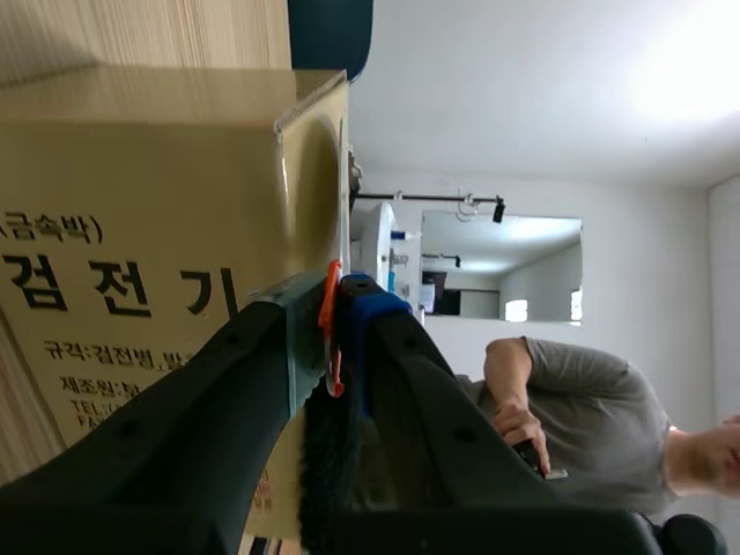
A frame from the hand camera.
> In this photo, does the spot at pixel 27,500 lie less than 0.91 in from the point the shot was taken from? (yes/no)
no
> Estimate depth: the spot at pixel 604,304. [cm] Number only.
242.3
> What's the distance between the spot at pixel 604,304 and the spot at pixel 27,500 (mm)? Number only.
2692
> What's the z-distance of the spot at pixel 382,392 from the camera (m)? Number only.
0.094
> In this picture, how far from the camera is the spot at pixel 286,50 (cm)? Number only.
46.1
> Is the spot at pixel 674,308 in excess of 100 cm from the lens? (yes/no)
yes
